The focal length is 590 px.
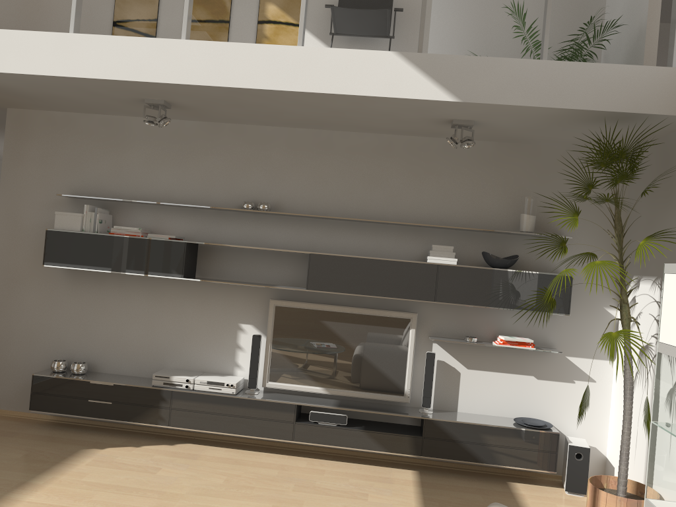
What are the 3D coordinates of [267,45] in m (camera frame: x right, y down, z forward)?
(-0.47, -1.38, 3.88)

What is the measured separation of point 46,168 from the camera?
516cm

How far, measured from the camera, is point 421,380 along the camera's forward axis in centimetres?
484

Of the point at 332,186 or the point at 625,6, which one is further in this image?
the point at 625,6

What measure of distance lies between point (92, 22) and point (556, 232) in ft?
14.3

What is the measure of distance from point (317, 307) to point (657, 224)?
8.56 feet

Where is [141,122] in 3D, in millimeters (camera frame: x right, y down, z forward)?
(-1706, -1138, 5086)

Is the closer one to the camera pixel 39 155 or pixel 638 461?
pixel 638 461

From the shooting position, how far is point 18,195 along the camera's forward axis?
5173mm

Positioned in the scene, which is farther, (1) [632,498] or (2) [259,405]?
(2) [259,405]

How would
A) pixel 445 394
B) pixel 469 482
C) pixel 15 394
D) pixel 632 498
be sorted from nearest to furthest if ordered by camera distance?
pixel 632 498 < pixel 469 482 < pixel 445 394 < pixel 15 394

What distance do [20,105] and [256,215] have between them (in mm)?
2247

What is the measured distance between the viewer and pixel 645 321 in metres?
4.20

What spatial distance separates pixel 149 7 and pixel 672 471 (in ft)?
16.9

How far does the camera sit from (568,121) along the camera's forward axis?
401cm

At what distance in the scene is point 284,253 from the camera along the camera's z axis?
4.96 metres

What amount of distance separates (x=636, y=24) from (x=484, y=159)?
5.89 feet

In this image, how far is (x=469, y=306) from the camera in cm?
481

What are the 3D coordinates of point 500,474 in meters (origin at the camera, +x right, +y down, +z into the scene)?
(1.32, 1.79, 4.74)

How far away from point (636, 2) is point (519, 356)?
126 inches

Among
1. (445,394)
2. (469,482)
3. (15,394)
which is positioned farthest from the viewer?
(15,394)

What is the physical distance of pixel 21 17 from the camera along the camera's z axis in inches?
205

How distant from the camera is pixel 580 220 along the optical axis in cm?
475
